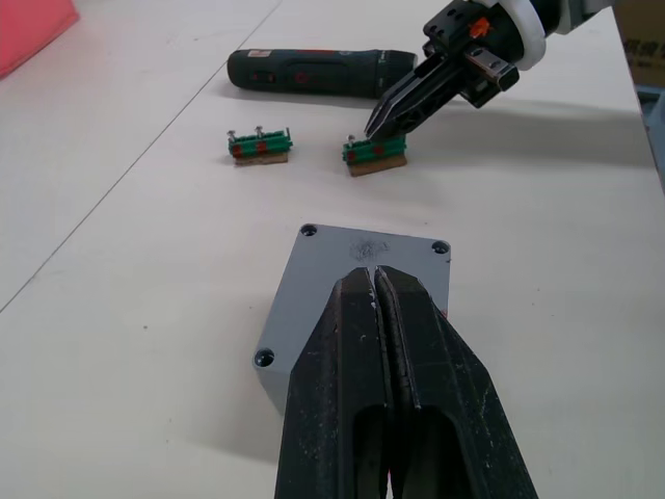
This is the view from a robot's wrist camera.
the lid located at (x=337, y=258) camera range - 19 centimeters
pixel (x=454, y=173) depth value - 30 centimeters
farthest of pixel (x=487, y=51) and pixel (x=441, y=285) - Pixel (x=487, y=51)
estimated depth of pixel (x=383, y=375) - 6 centimeters
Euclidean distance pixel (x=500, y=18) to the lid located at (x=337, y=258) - 19 centimeters
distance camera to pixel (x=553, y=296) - 23 centimeters
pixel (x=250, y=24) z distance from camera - 51 centimeters
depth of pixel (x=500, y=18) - 25 centimeters
